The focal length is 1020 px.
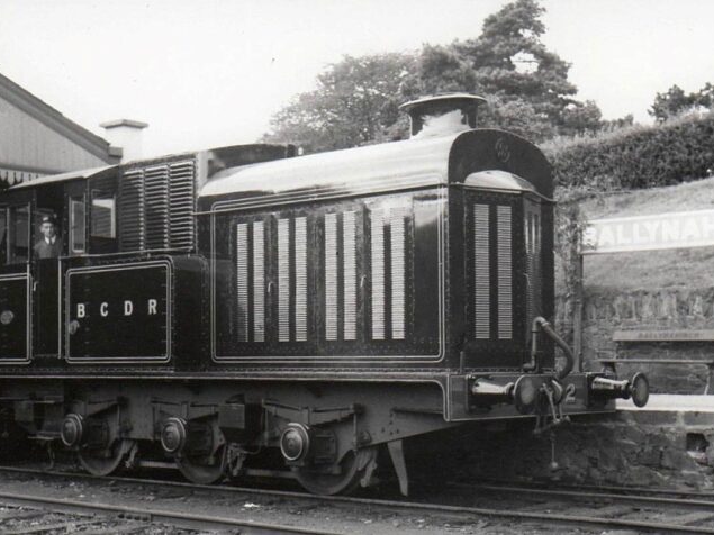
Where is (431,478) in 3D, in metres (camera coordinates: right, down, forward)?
(0.76, 2.17, 10.49)

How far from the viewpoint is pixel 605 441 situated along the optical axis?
9844 millimetres

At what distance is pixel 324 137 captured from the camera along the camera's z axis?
1666 inches

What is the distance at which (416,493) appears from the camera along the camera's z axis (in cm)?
944

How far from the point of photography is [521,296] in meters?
8.89

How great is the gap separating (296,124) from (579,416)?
115ft

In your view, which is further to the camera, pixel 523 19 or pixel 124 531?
pixel 523 19

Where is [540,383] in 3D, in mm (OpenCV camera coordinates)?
(1472, 935, 8167)

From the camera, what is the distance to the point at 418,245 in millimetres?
8452

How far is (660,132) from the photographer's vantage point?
67.7ft

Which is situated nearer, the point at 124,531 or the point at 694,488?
the point at 124,531

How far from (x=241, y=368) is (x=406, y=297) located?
1.97 m

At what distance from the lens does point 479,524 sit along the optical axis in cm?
770

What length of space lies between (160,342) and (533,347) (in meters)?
3.67

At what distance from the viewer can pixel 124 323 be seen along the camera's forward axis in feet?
33.5

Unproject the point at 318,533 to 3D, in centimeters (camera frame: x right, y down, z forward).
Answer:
(-27, 188, 721)

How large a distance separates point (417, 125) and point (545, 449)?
11.6 feet

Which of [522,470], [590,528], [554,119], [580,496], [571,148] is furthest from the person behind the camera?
[554,119]

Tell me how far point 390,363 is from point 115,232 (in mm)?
3620

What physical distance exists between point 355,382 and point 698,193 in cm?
1225

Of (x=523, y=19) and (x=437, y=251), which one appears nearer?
(x=437, y=251)

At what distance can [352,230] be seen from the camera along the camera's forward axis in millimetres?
8925

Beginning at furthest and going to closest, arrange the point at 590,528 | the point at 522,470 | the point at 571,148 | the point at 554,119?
the point at 554,119 → the point at 571,148 → the point at 522,470 → the point at 590,528
